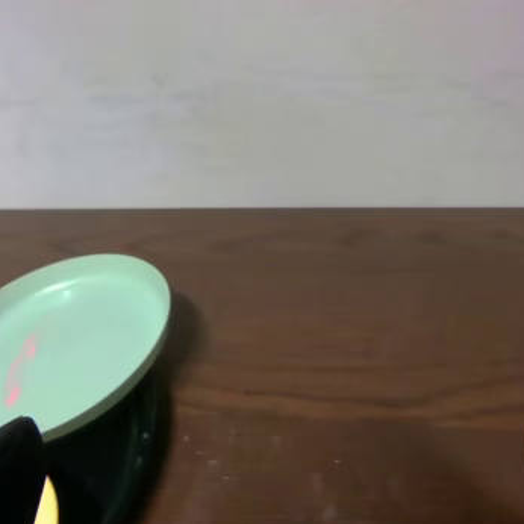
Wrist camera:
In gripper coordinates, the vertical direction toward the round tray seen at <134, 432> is down.
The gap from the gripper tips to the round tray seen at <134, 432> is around 23.5 cm.
